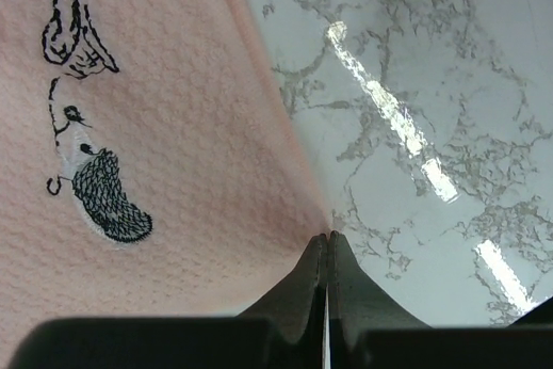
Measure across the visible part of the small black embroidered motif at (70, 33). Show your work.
True span ≈ 1.7 cm
Opposite edges: (43, 47), (92, 23)
Span in the image = √((92 − 43)² + (47 − 23)²) = 55 px
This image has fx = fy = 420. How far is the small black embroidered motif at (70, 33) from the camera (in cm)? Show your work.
Depth = focal length × true span ÷ span in the image = 420 × 1.7 ÷ 55 = 13.0 cm
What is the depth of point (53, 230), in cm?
14.6
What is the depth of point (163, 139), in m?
0.141
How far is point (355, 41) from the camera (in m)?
0.141
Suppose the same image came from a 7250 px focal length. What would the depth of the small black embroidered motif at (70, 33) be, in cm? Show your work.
Depth = focal length × true span ÷ span in the image = 7250 × 1.7 ÷ 55 = 224.1 cm
